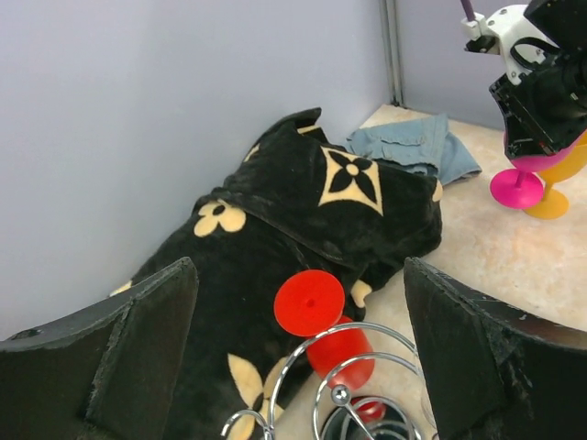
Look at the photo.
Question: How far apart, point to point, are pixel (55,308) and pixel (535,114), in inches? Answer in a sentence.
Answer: distance from pixel (55,308) to pixel (535,114) is roughly 28.2in

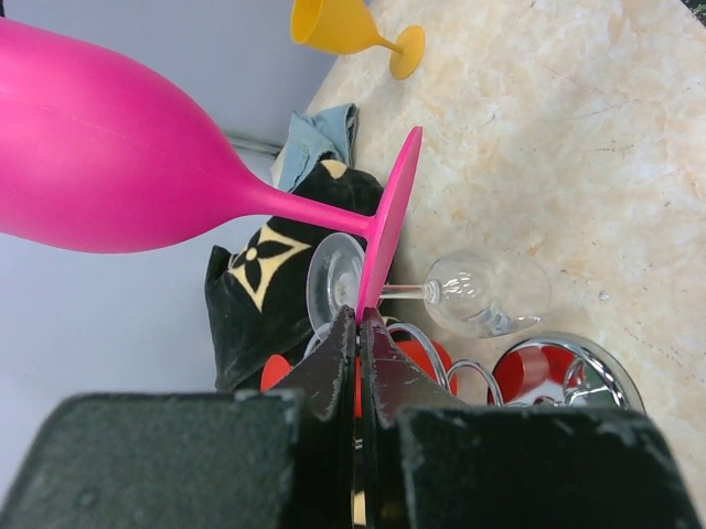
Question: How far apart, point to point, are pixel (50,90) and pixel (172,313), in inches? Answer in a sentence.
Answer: distance from pixel (50,90) to pixel (172,313) is roughly 26.1in

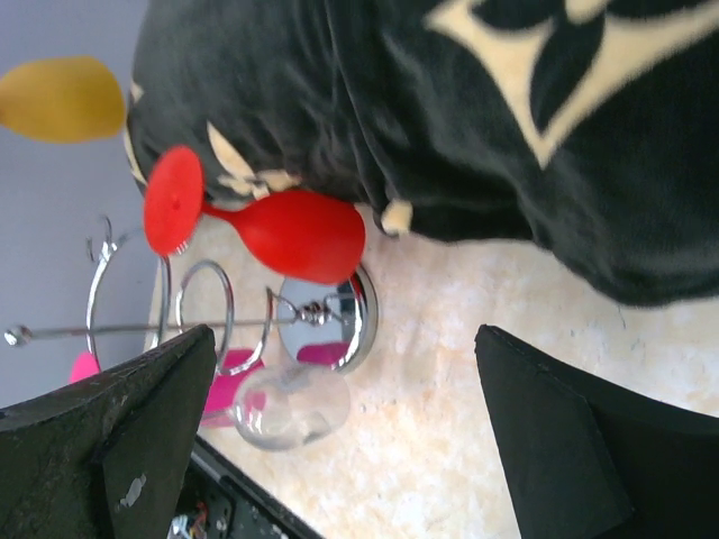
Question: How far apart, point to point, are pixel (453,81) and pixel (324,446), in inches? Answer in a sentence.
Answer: distance from pixel (453,81) to pixel (324,446) is roughly 16.6in

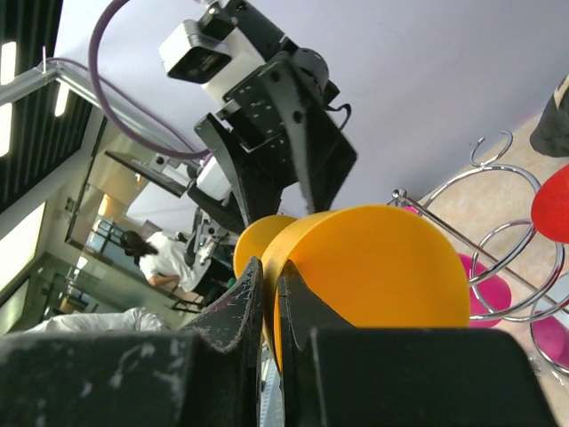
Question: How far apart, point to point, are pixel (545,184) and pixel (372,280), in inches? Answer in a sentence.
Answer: distance from pixel (545,184) to pixel (372,280) is roughly 8.0in

